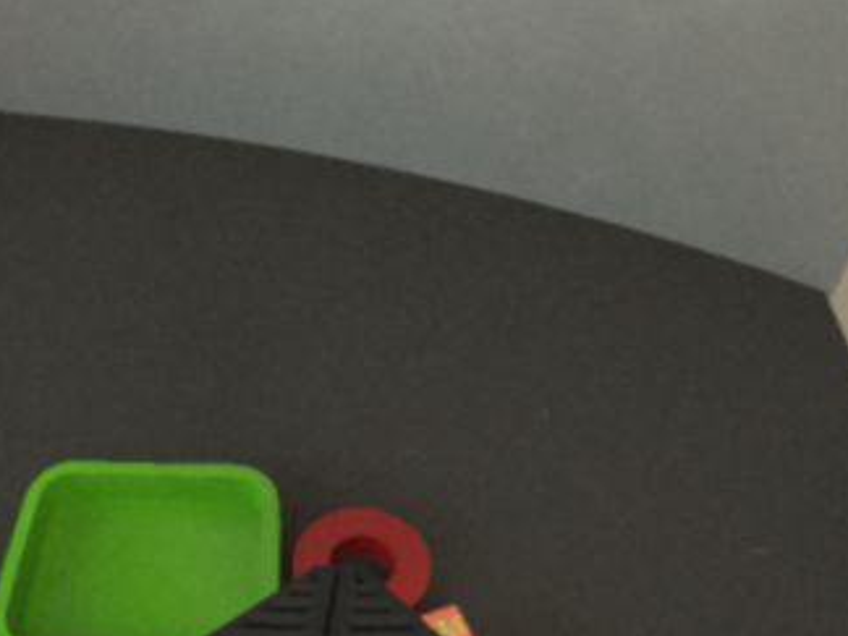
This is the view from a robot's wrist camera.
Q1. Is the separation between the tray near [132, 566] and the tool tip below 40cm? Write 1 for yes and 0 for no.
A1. 1

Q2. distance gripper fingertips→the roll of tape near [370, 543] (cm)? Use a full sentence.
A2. The separation between the fingertips and the roll of tape measures 18cm.

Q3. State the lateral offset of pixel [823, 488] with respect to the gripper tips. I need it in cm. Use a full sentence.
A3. Centering the tool tip on pixel [823, 488] calls for a sideways translation of 32cm to the right.

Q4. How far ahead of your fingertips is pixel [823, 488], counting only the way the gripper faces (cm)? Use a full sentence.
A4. Projected onto the approach axis, the distance from the fingertips to pixel [823, 488] comes to 21cm.

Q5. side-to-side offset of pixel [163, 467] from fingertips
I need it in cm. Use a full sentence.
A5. The side offset from the fingertips to pixel [163, 467] works out to 11cm to the left.

